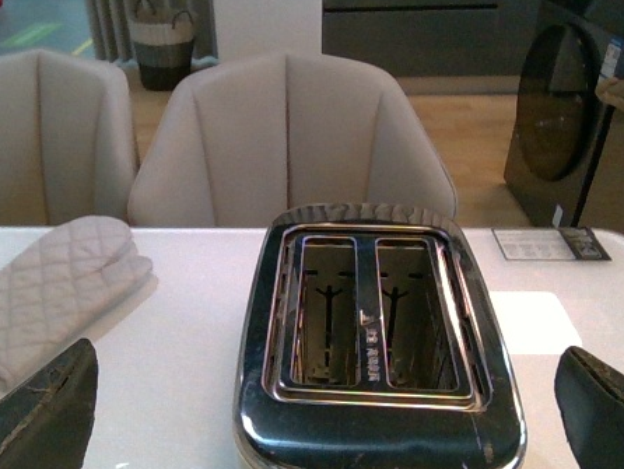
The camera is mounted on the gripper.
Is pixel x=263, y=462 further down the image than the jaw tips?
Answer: Yes.
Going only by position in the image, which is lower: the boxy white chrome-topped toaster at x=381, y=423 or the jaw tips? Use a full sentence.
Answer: In the image, the boxy white chrome-topped toaster at x=381, y=423 appears lower than the jaw tips.
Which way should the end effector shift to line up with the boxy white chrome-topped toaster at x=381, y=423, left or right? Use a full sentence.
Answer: To reach the boxy white chrome-topped toaster at x=381, y=423, the hand has to go right.
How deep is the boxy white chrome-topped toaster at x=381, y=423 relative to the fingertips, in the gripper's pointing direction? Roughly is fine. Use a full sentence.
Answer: Along where the gripper points, the separation between its tips and the boxy white chrome-topped toaster at x=381, y=423 is 12 cm.
